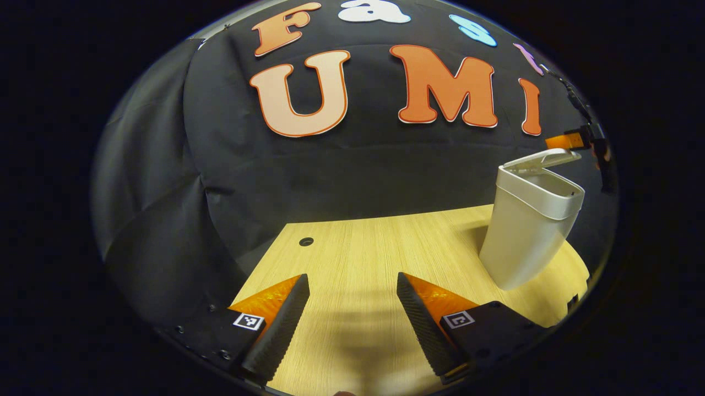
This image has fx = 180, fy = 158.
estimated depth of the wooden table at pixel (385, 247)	47 centimeters.
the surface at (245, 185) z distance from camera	54 centimeters.
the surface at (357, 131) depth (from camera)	45 centimeters.
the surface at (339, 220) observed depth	63 centimeters.
